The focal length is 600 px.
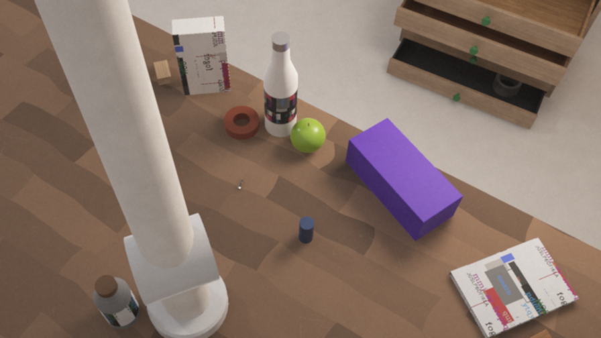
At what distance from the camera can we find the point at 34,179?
1.083 metres

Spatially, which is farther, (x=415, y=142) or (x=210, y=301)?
(x=415, y=142)

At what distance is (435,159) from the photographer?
2119 millimetres

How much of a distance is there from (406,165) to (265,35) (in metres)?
1.514

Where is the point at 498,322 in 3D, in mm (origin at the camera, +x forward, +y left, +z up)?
(952, -311, -243)

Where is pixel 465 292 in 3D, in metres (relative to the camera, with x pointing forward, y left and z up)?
(0.977, -0.266, -0.200)

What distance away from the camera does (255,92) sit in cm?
120.6

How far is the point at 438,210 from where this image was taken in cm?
99.2

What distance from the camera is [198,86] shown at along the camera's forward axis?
1180 millimetres

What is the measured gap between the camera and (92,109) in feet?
1.835

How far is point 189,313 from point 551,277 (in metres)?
0.587

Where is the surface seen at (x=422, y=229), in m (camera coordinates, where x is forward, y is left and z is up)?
(1.006, -0.203, -0.101)

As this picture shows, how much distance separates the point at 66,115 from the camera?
1161mm

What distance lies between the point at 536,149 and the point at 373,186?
4.267 feet

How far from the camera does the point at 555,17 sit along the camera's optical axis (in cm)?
194.3

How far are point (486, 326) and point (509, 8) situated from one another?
1.328 m

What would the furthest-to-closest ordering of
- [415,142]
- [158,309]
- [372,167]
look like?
[415,142]
[372,167]
[158,309]

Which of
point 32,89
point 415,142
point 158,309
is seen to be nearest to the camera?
point 158,309

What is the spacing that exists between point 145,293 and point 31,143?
0.515m

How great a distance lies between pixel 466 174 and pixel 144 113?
1674mm

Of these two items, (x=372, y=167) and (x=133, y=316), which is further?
(x=372, y=167)

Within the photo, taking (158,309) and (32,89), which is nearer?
(158,309)

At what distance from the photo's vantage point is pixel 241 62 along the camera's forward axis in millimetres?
2338
